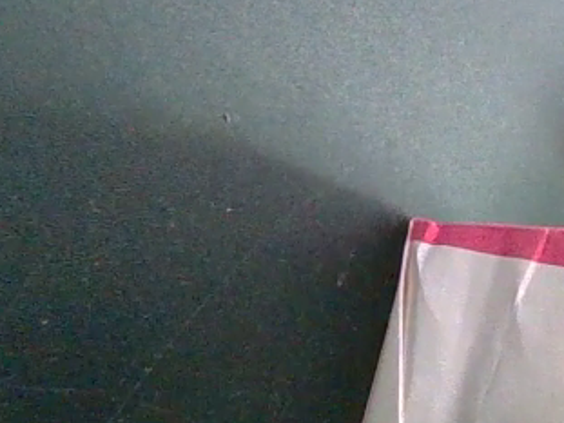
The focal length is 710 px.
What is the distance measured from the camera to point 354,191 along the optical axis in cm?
12.8

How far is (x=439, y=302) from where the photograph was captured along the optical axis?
0.131 meters

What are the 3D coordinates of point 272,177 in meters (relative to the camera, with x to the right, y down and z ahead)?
(-0.001, -0.005, 0.112)

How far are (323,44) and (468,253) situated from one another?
0.148ft

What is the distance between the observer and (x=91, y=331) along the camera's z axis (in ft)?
0.305

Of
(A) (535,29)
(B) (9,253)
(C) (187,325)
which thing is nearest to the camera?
(B) (9,253)

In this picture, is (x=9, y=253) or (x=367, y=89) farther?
(x=367, y=89)

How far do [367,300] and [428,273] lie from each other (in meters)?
0.013

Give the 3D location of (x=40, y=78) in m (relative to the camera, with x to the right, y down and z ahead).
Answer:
(-0.026, -0.014, 0.083)

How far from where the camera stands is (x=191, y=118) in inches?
3.90

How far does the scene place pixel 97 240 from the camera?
0.300 ft

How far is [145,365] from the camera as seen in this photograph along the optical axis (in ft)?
0.327

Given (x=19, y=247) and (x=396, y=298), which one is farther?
(x=396, y=298)

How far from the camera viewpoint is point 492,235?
0.123m

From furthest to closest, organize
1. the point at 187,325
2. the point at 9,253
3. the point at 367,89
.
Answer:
the point at 367,89
the point at 187,325
the point at 9,253

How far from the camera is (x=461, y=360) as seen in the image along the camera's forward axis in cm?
12.5

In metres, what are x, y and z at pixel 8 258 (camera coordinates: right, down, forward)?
(-0.030, 0.005, 0.084)

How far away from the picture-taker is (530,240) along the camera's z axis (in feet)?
0.383

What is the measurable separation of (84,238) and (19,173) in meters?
0.011

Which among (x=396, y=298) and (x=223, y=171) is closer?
(x=223, y=171)

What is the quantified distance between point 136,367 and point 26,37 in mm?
44

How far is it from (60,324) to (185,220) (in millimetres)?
21

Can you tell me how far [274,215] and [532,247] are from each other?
0.044 m
